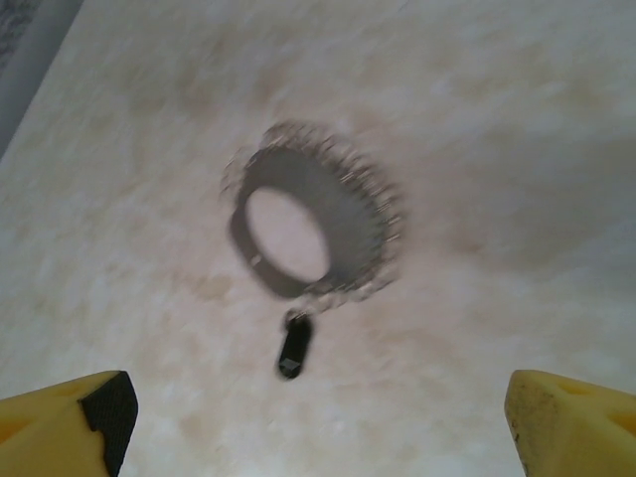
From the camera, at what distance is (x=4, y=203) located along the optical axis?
567mm

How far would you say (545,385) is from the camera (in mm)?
79

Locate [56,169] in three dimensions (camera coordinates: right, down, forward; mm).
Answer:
(-363, -101, 536)

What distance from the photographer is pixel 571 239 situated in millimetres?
244

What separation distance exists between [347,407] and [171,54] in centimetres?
47.9

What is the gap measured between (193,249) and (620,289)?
1.095 feet

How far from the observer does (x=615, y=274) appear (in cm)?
22.8

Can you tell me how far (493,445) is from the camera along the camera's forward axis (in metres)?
0.23

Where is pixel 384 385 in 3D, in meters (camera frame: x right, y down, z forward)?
(0.044, 0.096, 0.263)

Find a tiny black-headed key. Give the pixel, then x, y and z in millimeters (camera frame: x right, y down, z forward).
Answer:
(294, 348), at (-18, 80, 296)

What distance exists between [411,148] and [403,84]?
0.06 metres

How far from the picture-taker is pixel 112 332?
38.8 cm

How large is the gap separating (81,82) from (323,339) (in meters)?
0.56

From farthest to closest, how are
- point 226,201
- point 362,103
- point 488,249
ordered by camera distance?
point 226,201 → point 362,103 → point 488,249

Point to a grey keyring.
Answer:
(348, 217)

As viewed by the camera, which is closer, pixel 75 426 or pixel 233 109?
pixel 75 426

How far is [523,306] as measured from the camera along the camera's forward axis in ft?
0.80

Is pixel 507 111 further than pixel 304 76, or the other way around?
pixel 304 76

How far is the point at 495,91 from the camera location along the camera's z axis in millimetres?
297
